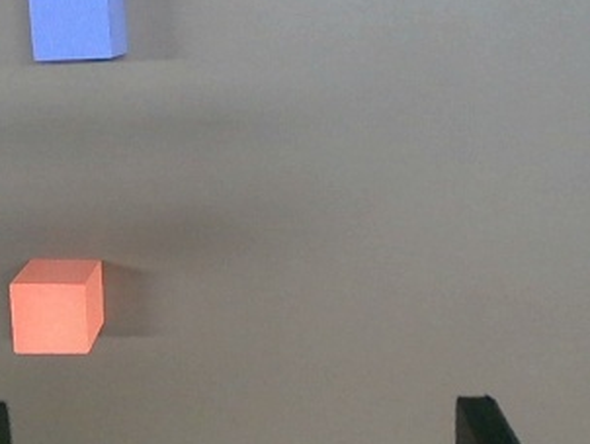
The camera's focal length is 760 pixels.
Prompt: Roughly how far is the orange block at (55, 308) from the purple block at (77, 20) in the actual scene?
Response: 23.2 centimetres

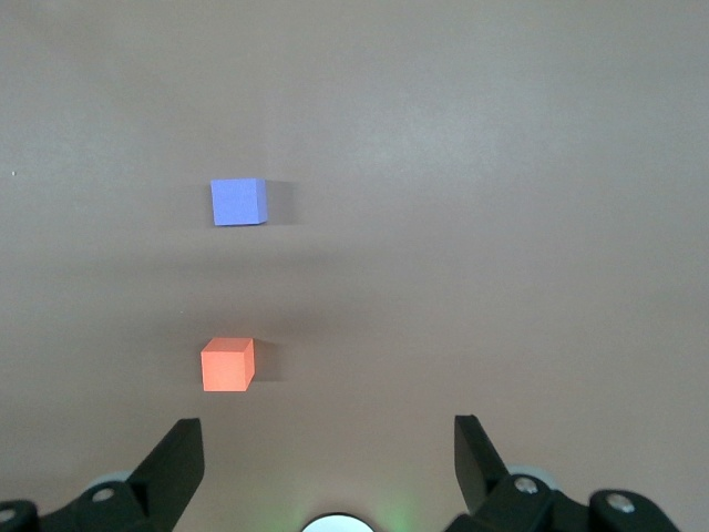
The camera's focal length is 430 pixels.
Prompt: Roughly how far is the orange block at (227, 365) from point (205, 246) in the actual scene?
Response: 17.8 centimetres

